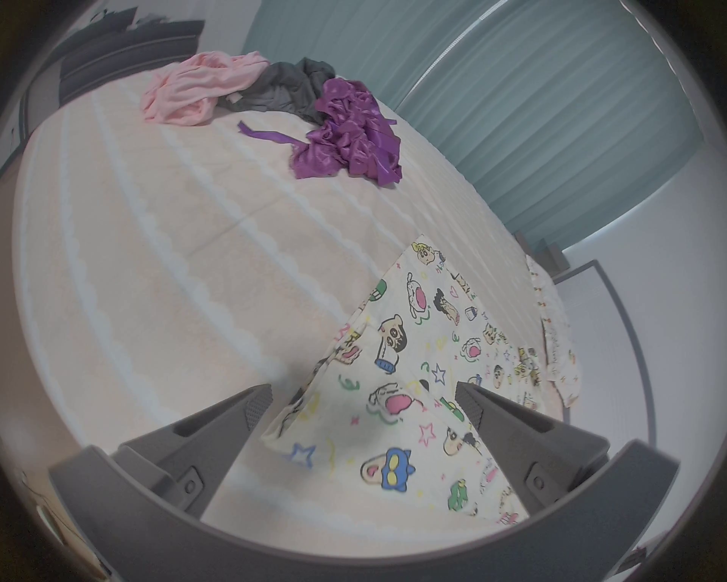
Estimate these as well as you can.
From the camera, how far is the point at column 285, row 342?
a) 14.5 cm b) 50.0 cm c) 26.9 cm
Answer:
a) 14.5 cm
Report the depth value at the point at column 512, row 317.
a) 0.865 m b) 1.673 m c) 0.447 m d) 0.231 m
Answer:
c) 0.447 m
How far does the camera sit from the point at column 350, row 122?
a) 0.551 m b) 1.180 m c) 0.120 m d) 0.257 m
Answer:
d) 0.257 m
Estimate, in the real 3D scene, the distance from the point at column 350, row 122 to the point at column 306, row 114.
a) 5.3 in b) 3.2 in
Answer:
a) 5.3 in
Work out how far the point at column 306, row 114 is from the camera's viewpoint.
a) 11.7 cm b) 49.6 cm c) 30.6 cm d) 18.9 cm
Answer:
c) 30.6 cm
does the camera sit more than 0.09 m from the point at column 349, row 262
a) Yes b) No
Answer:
a) Yes
